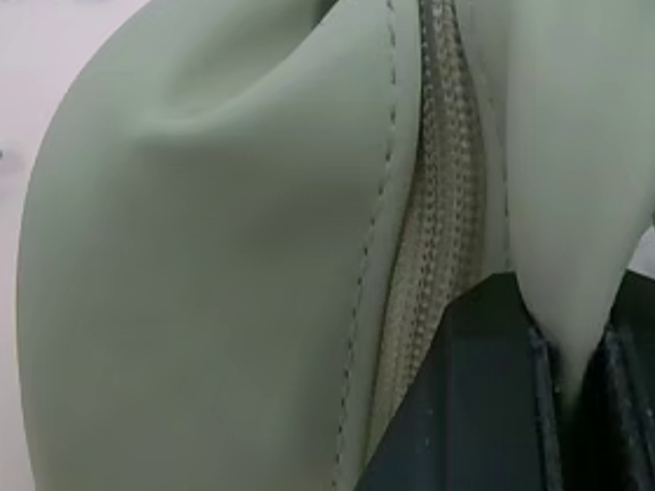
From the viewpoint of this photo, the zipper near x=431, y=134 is 10.1 cm away.
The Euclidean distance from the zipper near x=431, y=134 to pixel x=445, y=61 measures 0.8 cm.
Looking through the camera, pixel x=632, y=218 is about 8.3 cm away.
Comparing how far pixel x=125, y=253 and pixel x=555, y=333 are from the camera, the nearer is pixel x=555, y=333.
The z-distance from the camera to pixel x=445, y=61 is 10.0 cm.
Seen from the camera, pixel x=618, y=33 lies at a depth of 9.2 cm.
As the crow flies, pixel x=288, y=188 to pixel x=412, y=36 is 2.2 cm.
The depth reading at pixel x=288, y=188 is 10.4 cm.
